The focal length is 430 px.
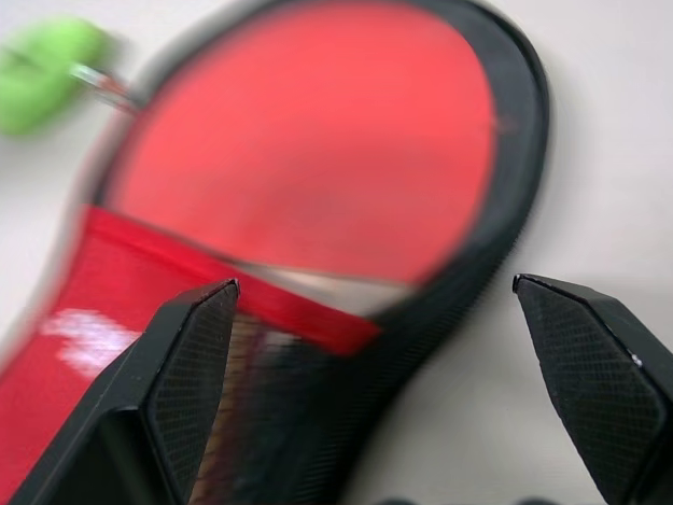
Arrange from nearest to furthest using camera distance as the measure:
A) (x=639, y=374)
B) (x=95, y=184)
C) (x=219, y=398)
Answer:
(x=639, y=374), (x=219, y=398), (x=95, y=184)

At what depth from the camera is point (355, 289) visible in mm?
140

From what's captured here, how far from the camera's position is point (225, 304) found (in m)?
0.095

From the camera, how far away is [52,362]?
0.150m

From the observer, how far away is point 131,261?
0.160 metres

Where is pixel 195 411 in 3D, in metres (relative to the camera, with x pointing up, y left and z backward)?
(-0.027, 0.024, -0.072)

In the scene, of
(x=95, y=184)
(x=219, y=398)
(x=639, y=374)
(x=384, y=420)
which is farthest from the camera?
(x=95, y=184)

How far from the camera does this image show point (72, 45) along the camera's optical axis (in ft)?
0.765

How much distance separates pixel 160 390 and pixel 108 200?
157 mm

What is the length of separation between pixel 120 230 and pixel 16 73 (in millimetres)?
142

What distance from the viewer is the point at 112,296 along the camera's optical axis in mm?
155

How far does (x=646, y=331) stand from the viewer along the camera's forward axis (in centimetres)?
7.0

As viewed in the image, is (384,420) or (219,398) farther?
(384,420)

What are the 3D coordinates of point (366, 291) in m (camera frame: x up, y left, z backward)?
(-0.013, -0.010, -0.138)

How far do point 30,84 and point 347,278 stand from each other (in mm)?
215

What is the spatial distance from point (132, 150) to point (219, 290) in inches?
5.66

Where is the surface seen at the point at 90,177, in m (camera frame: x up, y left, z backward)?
(0.037, 0.121, -0.206)

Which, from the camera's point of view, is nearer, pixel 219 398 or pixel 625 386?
pixel 625 386

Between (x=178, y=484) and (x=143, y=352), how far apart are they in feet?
0.069

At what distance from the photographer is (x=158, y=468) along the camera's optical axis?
6.0 centimetres

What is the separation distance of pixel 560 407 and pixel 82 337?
15.2 cm

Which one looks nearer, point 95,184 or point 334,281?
point 334,281

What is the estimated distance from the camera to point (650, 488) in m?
0.061
